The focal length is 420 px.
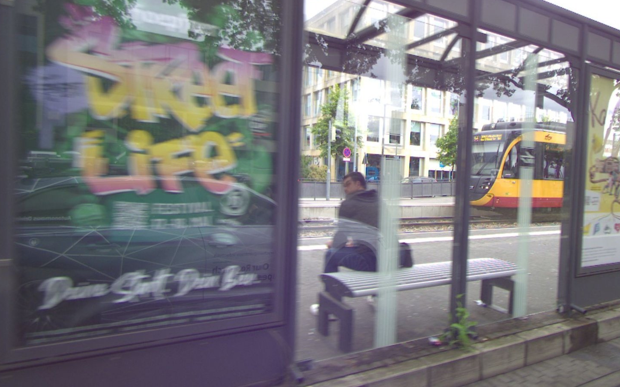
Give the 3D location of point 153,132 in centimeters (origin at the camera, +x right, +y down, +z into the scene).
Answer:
(-75, -28, 209)

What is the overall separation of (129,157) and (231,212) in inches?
21.4

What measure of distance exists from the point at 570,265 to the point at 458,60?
2.15 m

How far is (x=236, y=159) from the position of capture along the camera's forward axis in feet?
7.33

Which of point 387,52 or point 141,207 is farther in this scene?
point 387,52

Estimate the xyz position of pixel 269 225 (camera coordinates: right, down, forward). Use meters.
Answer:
(-0.22, 0.17, 2.34)

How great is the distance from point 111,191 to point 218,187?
481mm

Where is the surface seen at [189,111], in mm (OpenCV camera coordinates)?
(-607, -398, 2173)

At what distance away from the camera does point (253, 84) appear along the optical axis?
225cm

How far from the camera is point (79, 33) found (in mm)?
1911

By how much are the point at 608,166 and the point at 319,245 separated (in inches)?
116

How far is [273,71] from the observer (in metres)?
2.29

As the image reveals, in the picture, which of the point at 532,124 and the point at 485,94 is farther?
the point at 485,94

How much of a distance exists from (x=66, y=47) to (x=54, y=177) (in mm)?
546

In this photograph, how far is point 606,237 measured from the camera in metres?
3.96

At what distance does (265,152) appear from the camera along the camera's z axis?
2.31m

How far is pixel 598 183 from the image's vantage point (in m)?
3.88

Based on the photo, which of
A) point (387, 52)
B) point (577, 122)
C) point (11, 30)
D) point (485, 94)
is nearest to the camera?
point (11, 30)

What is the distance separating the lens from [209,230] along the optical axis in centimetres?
221

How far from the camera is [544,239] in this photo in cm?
763

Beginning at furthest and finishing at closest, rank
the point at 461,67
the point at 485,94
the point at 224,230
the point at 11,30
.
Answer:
1. the point at 485,94
2. the point at 461,67
3. the point at 224,230
4. the point at 11,30

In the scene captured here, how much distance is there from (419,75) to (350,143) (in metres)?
26.8

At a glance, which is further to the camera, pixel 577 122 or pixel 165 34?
pixel 577 122
